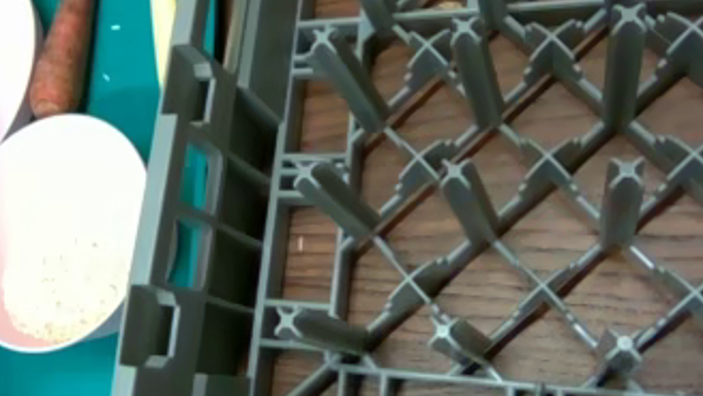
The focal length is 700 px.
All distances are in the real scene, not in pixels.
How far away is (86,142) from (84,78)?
0.070 meters

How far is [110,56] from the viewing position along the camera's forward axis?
0.408 meters

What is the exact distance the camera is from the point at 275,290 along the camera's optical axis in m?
0.324

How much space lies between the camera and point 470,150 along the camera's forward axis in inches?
12.52

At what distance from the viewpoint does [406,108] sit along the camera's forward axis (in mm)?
332

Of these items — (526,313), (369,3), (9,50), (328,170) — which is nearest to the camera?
(328,170)

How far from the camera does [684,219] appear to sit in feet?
0.951

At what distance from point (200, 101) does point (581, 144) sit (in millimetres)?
158

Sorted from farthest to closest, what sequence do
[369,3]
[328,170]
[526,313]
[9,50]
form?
[9,50] → [369,3] → [526,313] → [328,170]

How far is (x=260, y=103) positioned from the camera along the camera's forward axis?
0.320 metres

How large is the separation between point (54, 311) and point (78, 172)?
73 mm

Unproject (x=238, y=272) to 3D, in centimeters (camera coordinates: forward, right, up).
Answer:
(31.2, -5.1, -3.4)

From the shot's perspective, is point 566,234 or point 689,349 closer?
point 689,349

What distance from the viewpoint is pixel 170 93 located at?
0.267 metres

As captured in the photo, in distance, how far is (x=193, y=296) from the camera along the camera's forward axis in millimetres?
268

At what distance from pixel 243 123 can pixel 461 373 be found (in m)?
0.145

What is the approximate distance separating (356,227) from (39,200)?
0.598 ft

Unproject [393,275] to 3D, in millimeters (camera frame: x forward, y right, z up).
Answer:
(315, 18, -35)

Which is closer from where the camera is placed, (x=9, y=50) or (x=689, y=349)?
(x=689, y=349)

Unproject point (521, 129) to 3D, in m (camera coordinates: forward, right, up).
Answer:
(0.318, 0.075, 0.030)

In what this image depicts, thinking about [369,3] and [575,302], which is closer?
[575,302]

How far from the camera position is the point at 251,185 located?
1.065ft

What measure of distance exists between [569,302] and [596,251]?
0.94 inches
